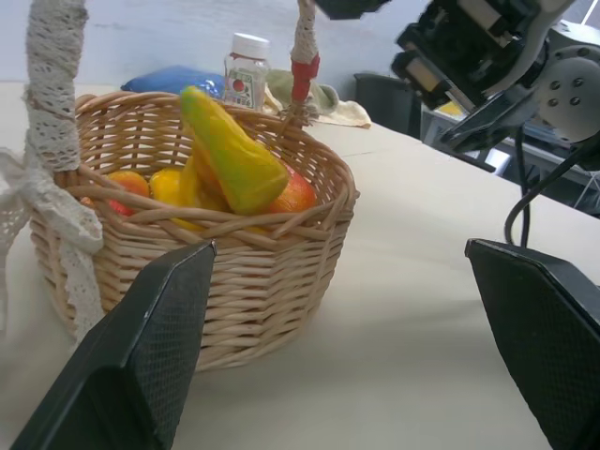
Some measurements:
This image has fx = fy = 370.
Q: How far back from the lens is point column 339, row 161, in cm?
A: 25.4 centimeters
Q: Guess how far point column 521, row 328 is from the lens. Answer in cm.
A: 7.6 centimeters
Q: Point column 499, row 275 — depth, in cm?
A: 8.5 centimeters
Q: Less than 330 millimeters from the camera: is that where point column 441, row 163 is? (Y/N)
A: N
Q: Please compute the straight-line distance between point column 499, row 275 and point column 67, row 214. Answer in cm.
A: 14.3 centimeters
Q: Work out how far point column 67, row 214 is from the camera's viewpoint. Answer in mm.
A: 135 millimeters
